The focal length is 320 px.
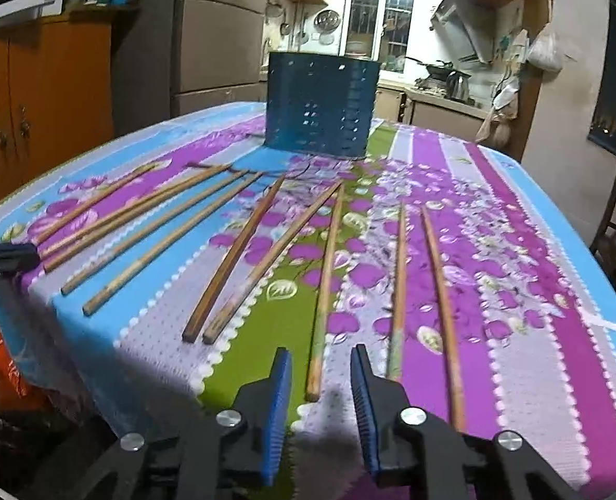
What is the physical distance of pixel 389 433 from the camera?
0.230 ft

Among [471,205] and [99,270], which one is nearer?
[99,270]

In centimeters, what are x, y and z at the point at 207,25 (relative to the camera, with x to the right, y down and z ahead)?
(-35.8, -80.1, 87.8)

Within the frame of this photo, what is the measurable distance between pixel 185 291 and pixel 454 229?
23.9 centimetres

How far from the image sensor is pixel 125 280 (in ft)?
0.602

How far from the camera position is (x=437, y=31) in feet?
8.732

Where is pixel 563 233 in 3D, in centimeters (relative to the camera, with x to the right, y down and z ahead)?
(33.5, -3.1, 32.2)

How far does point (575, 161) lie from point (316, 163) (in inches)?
64.42

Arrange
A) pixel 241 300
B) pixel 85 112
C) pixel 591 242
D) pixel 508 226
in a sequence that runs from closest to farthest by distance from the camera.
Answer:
pixel 241 300 → pixel 508 226 → pixel 85 112 → pixel 591 242

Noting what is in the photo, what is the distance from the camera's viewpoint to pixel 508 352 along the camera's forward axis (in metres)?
0.157

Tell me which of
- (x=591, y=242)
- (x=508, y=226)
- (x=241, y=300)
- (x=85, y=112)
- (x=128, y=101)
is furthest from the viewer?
(x=591, y=242)

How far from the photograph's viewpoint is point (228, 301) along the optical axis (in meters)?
0.177

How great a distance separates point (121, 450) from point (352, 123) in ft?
1.338

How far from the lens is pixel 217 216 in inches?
10.26

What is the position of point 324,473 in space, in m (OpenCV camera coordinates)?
(0.007, 0.104, 0.122)

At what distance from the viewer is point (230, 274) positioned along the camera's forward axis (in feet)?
0.656

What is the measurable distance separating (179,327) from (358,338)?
0.097 metres

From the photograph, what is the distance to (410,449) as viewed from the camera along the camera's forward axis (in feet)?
0.210

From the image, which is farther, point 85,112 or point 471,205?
point 85,112

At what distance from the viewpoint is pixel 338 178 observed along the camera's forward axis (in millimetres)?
357

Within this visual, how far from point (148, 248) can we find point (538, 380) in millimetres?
276

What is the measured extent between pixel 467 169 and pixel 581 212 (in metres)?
1.522

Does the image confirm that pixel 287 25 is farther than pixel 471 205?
Yes
